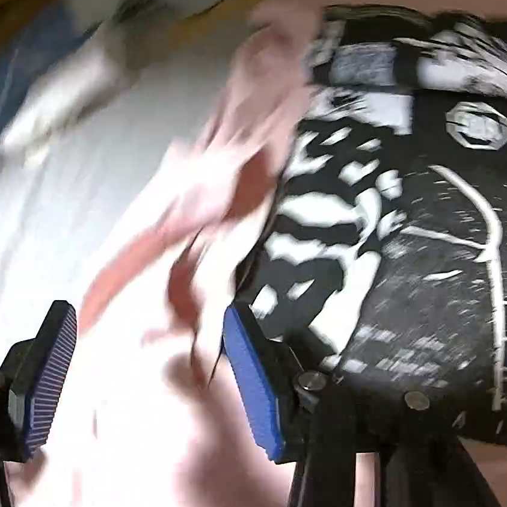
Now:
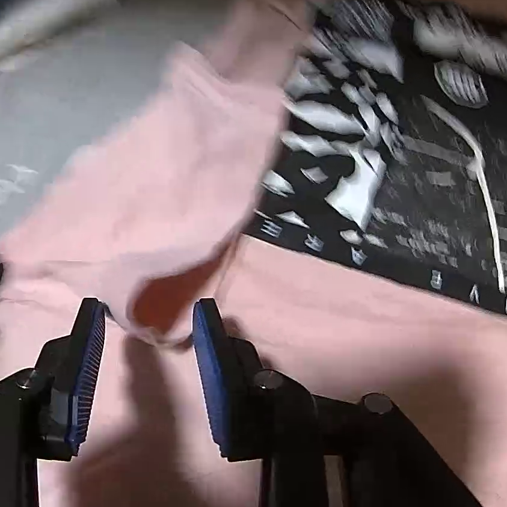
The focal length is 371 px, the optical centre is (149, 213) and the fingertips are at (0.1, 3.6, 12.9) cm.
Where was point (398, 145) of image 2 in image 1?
[394, 231]
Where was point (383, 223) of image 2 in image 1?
[368, 344]
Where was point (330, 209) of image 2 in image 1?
[312, 337]
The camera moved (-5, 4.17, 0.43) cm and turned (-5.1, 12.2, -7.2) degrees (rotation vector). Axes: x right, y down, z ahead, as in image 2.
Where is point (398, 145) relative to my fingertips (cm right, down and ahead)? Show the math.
In image 1: (394, 231)
Lens distortion: too large to triangulate
Estimated depth ≈ 15.5 cm
Right of the camera ≈ 12.7 cm
Down from the camera ≈ -3.5 cm
From the fingertips = (right, down, depth) − fingertips = (12.7, -3.5, 15.5) − (0.1, 3.6, 12.9) = (12.6, -7.1, 2.6) cm
Between the fingers? no
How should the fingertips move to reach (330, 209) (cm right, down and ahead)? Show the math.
In image 1: (312, 337)
Lens distortion: large, but it mostly cancels out here
Corrected for the turn = (312, 337) rotated by (5.1, -12.2, 7.2) degrees = (209, 308)
Shift in x = 209 − 330 = -121 px
Pixels from centre = 209 − 149 = 60 px
Depth = (focal length × move right − pixels from centre × move ahead) ÷ shift = (371 × (-5) − 60 × 0.43) ÷ (-121) = (-1855 − 25.8) ÷ (-121) = -1880.8 ÷ (-121) = 15.5 cm
Right of the camera ≈ 8.2 cm
Down from the camera ≈ -0.2 cm
From the fingertips = (right, down, depth) − fingertips = (8.2, -0.2, 15.5) − (0.1, 3.6, 12.9) = (8.1, -3.8, 2.6) cm
Between the fingers? no
